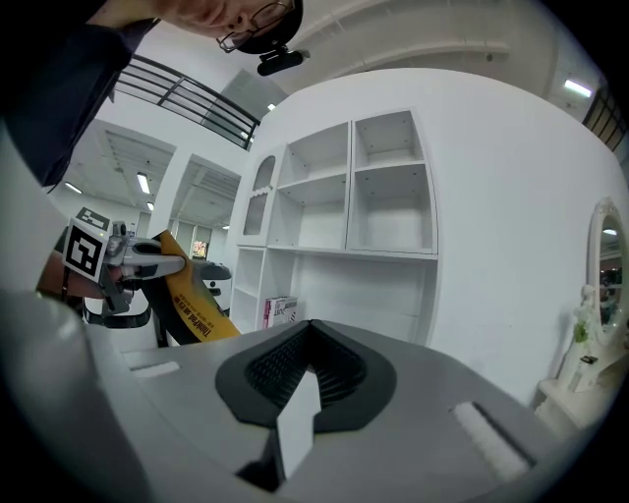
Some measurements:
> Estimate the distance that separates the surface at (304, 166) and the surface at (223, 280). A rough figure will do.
116 centimeters
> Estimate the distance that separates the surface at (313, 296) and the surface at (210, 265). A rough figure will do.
94 centimeters
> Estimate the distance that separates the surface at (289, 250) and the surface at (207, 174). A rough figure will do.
242 centimeters
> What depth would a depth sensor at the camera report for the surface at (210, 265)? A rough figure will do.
112 centimeters
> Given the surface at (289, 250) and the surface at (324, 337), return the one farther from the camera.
The surface at (289, 250)
